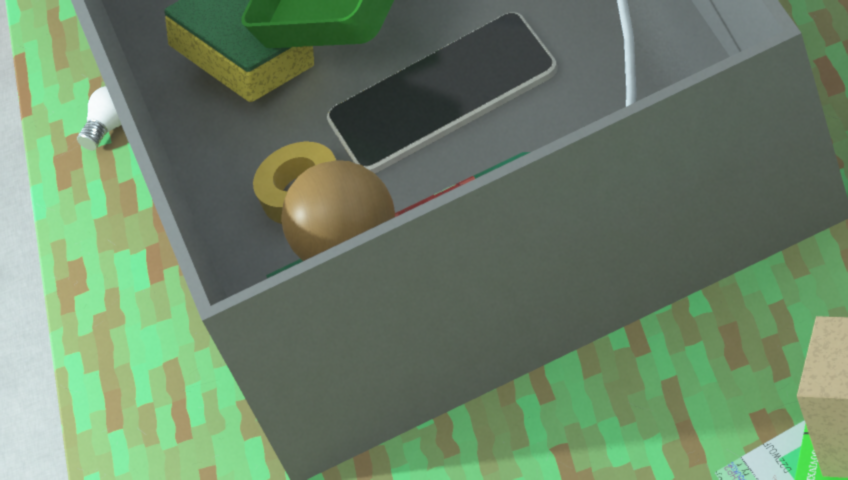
viewer distance to the ball at (x=333, y=206):
176 cm.
lens-to-sponge at (x=231, y=47) distance:
203 cm.
Distance (the phone at (x=442, y=92), the ball at (x=333, y=206)):
26 cm.
the spot at pixel (x=178, y=252) range from camera:
173 cm.
the bulb at (x=98, y=119) distance from lens:
206 cm.
range to the phone at (x=442, y=92):
199 cm.
front-most of the spot at pixel (x=333, y=61), the spot at pixel (x=394, y=307):
The spot at pixel (x=394, y=307).
the spot at pixel (x=455, y=17) camera range:
205 cm.
